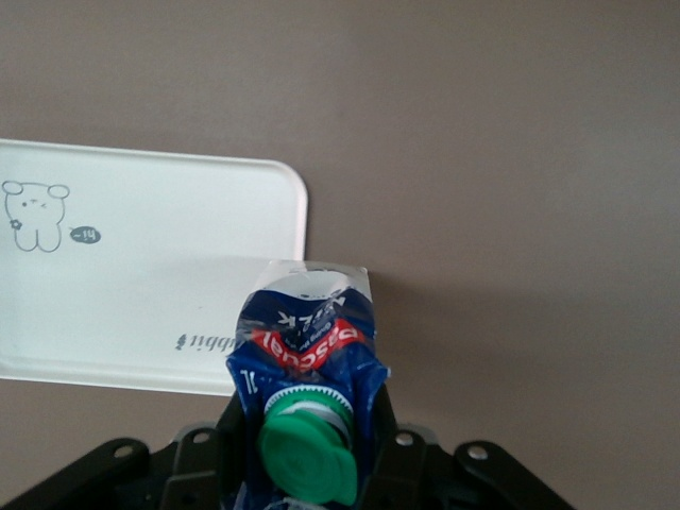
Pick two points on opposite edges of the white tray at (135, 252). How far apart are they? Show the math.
Physical size: about 22.1 cm
Opposite edges: (137, 388), (155, 153)
Size in the image = sqrt((155 - 137)^2 + (388 - 153)^2) = 236 px
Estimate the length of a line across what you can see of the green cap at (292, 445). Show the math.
Physical size: about 2.9 cm
Opposite edges: (257, 445), (351, 445)
Size in the image = 351 - 257 = 94 px
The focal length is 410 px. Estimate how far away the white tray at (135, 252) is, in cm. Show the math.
Depth = focal length * physical size / size in the image = 410 * 22.1 / 236 = 38.4 cm
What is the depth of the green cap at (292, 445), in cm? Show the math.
Depth = focal length * physical size / size in the image = 410 * 2.9 / 94 = 12.6 cm
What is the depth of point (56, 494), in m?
0.094
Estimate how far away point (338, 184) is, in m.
0.367
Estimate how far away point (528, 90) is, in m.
0.356
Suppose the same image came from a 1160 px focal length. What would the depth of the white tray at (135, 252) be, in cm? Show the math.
Depth = focal length * physical size / size in the image = 1160 * 22.1 / 236 = 108.6 cm
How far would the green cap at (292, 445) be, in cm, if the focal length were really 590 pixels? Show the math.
Depth = focal length * physical size / size in the image = 590 * 2.9 / 94 = 18.2 cm
